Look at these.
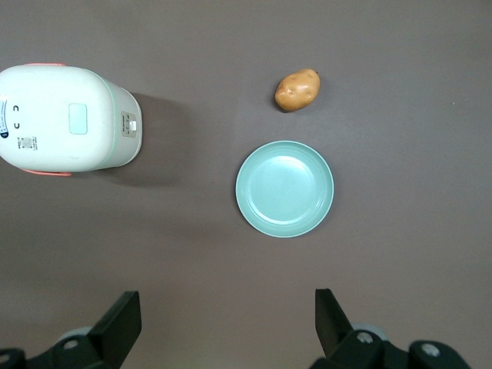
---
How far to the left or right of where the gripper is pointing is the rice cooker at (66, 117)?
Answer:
10.4 inches to the left, roughly.
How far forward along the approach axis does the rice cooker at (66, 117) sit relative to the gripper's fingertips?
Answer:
Roughly 11.7 inches ahead of the tips.
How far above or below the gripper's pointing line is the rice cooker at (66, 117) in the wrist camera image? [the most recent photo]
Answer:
Shift 4.6 inches up to line up.
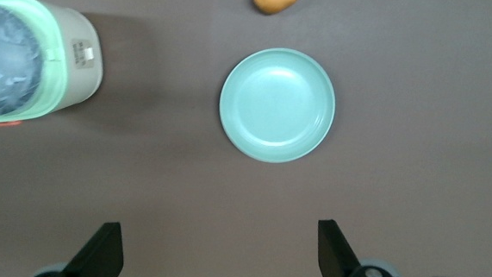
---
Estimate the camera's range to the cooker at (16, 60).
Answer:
About 15.9 inches.
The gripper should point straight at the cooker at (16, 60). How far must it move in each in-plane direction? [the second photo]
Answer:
Shift 10.7 inches to the left and 2.9 inches up.
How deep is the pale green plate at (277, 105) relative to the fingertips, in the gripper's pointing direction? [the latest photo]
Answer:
17.3 inches more.
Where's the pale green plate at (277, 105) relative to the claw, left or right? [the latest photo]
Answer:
Right, as far as I can tell.
